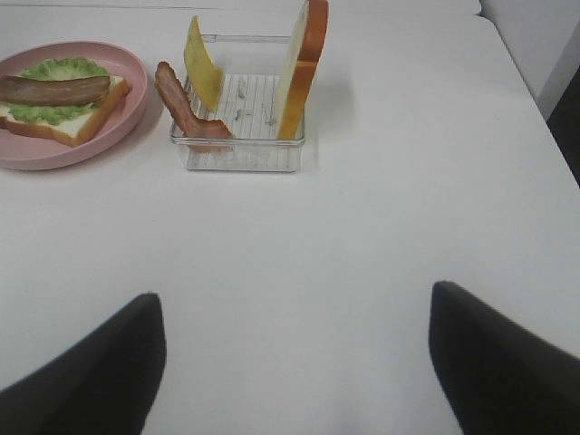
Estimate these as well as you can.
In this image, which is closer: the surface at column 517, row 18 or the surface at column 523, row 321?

The surface at column 523, row 321.

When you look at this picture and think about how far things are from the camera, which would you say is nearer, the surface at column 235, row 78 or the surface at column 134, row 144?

The surface at column 134, row 144.

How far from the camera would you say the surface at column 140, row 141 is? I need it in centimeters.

Approx. 50.4 centimeters.

